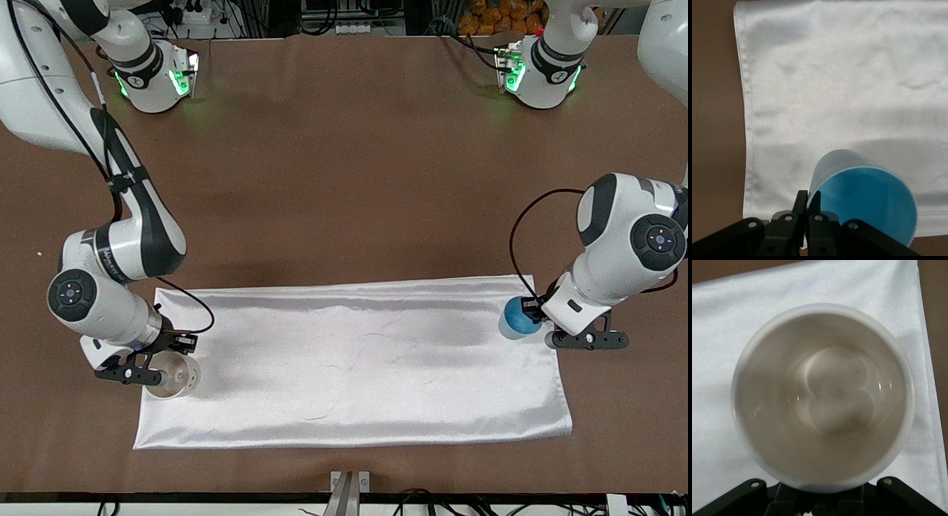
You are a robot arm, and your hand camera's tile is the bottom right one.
the empty mug seen at (822,396) width estimate = 4 inches
the empty mug seen at (822,396) distance to camera = 8 inches
